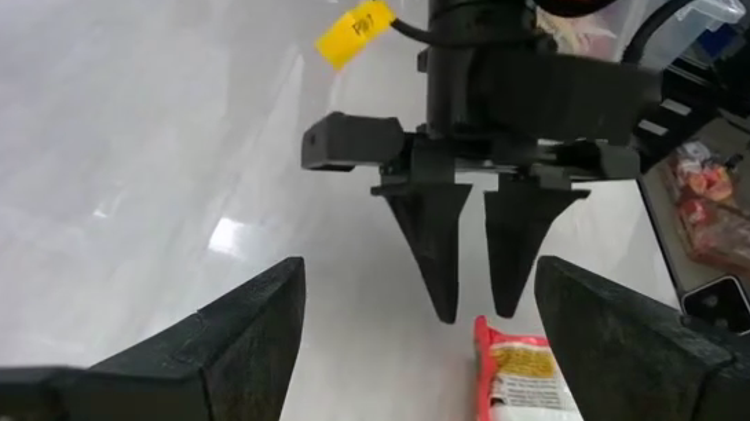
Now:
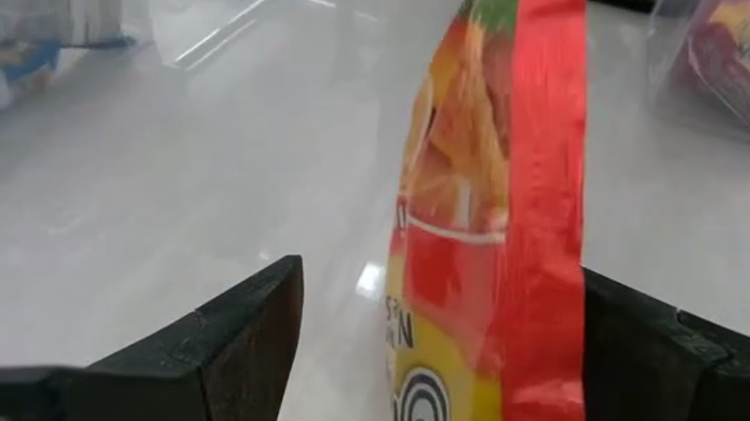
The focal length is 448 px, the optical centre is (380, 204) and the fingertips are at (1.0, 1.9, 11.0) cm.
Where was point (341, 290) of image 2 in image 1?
[191, 247]
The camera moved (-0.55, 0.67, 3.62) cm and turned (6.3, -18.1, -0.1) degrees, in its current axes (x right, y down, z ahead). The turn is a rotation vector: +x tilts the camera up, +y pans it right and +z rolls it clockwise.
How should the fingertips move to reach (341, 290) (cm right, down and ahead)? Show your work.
Same point in image 1: (191, 247)
Lens distortion: small
Corrected for the turn = (191, 247) rotated by (-6.3, 18.1, 0.1) degrees = (341, 292)
Shift in y = 292 - 290 = 2 px, too small to triangulate
Depth ≈ 22.0 cm
Right of the camera = (x - centre x) × depth / focal length = (341 - 380) × 22.0 / 448 = -1.9 cm
Down from the camera = (y - centre y) × depth / focal length = (290 - 204) × 22.0 / 448 = 4.2 cm
Offset = (right, down, depth) - fingertips = (-1.9, 4.2, 22.0) - (1.0, 1.9, 11.0) = (-2.9, 2.3, 11.0) cm
Between the fingers? no
